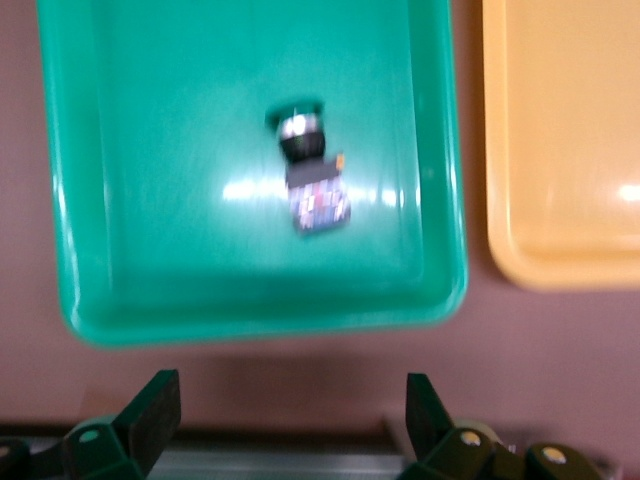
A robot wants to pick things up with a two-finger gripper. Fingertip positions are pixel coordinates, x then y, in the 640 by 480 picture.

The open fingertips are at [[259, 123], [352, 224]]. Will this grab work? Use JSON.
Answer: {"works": true}

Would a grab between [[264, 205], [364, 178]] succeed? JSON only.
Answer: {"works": true}

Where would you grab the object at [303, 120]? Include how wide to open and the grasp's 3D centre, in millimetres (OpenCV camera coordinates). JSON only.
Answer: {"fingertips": [[268, 182], [351, 162]], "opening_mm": 56, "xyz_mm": [-8, -46, 254]}

